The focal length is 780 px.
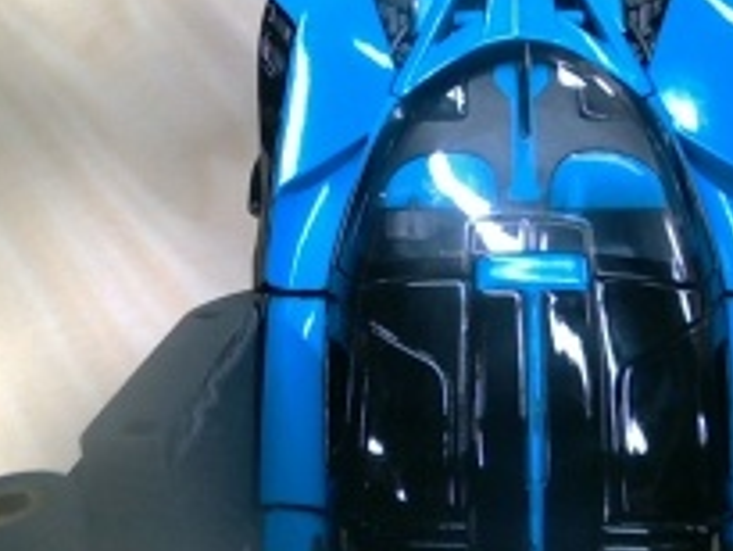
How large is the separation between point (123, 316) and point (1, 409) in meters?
0.038

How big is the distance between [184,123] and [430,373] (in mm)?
193

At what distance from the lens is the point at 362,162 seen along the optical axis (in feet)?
0.275

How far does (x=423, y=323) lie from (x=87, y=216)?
7.28 inches

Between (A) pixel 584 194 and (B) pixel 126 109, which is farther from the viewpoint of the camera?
(B) pixel 126 109

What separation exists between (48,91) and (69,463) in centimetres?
12.8

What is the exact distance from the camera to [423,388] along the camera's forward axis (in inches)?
3.02

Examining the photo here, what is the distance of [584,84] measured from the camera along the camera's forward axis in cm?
8.2

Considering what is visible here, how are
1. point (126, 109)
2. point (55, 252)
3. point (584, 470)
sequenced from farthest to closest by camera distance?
point (126, 109) → point (55, 252) → point (584, 470)

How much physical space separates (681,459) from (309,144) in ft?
0.167

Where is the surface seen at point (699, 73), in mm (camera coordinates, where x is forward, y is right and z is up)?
(80, 36, 22)

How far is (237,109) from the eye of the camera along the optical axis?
24.9 centimetres

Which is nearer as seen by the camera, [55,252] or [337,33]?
[337,33]

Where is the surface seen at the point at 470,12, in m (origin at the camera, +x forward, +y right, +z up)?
(0.088, 0.012, 0.030)

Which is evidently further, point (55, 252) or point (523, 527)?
point (55, 252)

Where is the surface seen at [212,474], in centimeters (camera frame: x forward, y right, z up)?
(7.1, -1.4, -1.8)

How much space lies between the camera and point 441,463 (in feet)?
0.249

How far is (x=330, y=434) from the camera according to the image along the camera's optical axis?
8.1 centimetres

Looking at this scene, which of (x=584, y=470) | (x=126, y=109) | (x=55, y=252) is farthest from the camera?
(x=126, y=109)

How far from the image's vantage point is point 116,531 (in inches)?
2.51

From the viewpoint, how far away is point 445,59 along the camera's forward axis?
8.5cm

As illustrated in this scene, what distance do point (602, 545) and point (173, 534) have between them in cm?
4.0

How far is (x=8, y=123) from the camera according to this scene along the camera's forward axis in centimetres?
26.2
